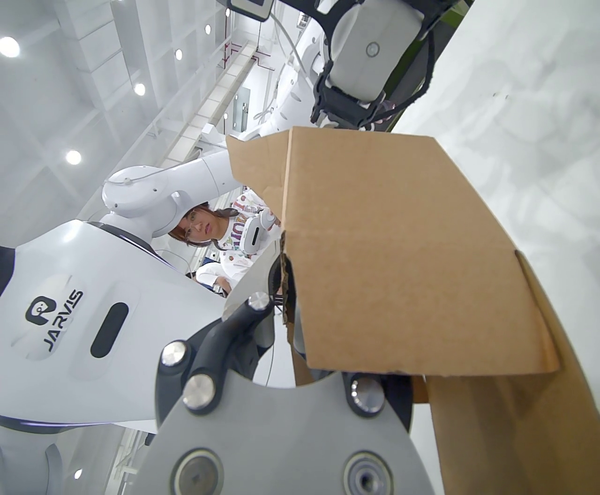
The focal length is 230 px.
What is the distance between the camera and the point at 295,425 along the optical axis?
0.050 metres

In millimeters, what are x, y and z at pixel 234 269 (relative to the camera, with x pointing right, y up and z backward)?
(-237, -134, -913)

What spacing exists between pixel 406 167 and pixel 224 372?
109mm

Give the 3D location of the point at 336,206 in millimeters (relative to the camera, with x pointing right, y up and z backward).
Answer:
(16, 11, -82)

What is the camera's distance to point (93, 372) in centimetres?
25.7

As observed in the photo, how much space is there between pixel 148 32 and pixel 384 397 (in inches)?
233.49

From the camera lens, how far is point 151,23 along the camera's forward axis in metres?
3.759

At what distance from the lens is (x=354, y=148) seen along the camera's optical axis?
0.110 m

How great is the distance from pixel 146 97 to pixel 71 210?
2.640m

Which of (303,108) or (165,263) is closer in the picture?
(303,108)

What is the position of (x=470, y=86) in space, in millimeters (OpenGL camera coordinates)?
(247, 207, -284)

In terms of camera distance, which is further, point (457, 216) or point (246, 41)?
point (246, 41)

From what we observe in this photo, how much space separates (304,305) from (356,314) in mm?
14

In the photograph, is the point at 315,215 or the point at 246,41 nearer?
the point at 315,215

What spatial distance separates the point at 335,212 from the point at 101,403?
1.268ft

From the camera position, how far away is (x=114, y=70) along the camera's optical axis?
367.8 centimetres

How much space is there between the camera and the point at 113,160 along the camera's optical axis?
4186 mm

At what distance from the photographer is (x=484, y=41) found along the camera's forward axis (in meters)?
0.265

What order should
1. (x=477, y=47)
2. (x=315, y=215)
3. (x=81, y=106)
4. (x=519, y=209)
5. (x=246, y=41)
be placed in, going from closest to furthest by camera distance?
(x=315, y=215) < (x=519, y=209) < (x=477, y=47) < (x=81, y=106) < (x=246, y=41)

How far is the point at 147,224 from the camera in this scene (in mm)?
427

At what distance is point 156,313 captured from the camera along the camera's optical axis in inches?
12.75

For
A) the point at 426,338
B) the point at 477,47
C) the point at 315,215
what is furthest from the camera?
the point at 477,47

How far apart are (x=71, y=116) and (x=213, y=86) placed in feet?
11.628
